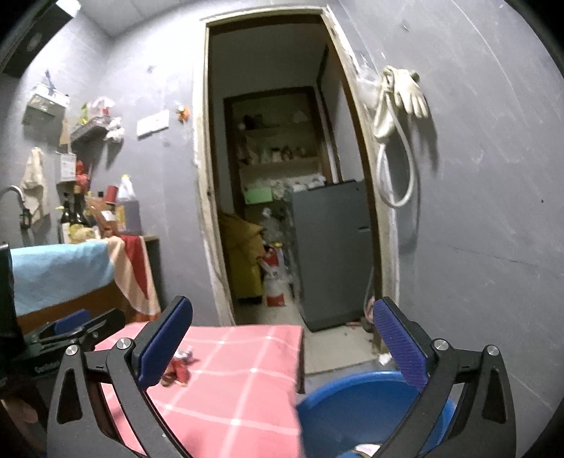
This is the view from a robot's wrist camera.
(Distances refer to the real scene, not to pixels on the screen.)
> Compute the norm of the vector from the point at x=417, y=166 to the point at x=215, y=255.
Roughly 34.2 inches
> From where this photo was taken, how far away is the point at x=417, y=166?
Roughly 26.8 inches
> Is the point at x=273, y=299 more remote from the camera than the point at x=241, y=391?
Yep
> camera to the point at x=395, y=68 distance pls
Roughly 22.9 inches
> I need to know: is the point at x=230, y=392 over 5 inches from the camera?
Yep
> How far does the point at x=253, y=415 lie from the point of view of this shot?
Roughly 7.6 inches
